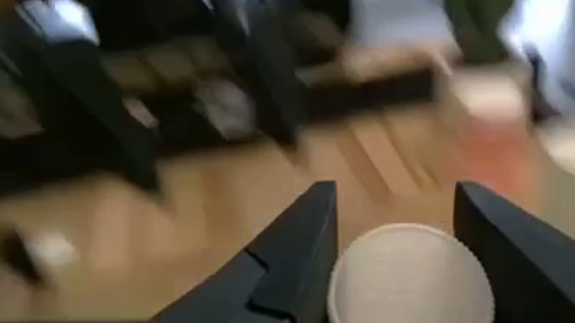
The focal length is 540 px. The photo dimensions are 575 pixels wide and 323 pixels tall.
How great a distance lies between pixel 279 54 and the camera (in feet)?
0.763

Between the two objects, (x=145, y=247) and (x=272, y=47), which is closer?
(x=272, y=47)

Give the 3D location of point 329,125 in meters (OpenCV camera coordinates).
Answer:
(0.050, -0.042, 0.623)

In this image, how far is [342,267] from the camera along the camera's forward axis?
0.293 feet

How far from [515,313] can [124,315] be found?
39.9cm

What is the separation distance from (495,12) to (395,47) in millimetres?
306

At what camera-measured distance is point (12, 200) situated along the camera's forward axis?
59.5 cm

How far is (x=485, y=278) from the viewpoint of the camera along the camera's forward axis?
8.5cm

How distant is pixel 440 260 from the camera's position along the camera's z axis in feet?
0.287

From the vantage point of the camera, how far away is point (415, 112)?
61.9 centimetres

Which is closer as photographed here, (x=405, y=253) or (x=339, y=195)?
(x=405, y=253)

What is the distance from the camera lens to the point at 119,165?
0.682 ft

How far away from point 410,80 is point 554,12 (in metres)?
2.851

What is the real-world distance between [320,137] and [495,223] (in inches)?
20.61

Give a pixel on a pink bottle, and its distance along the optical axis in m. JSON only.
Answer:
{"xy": [410, 305], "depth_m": 0.083}

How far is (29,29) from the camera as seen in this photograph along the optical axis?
21.8 cm

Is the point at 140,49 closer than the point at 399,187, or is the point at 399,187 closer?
the point at 140,49

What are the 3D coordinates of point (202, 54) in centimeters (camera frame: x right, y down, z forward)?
(-3.8, -5.0, 25.3)
